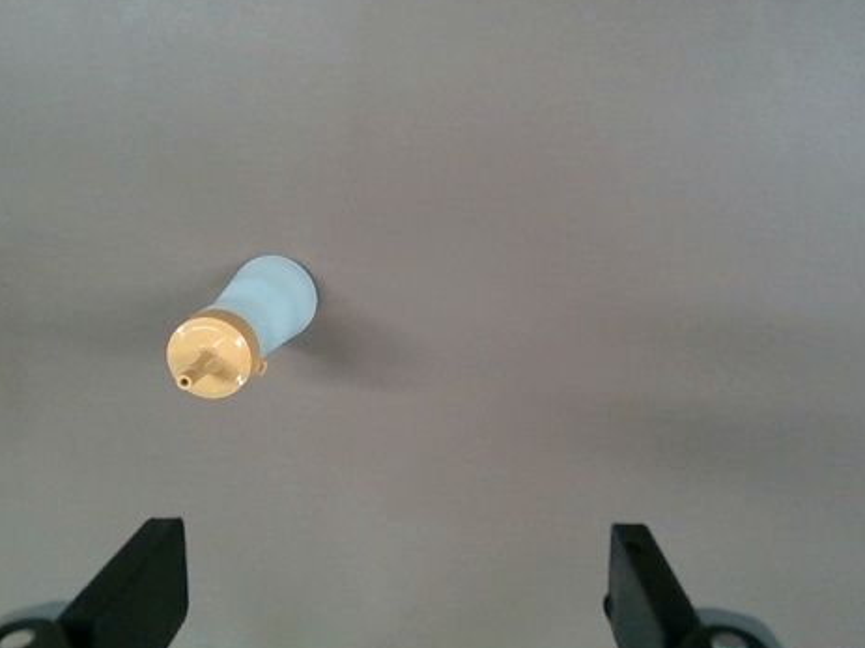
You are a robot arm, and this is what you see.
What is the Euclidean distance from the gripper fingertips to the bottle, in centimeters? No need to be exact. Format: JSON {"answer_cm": 30}
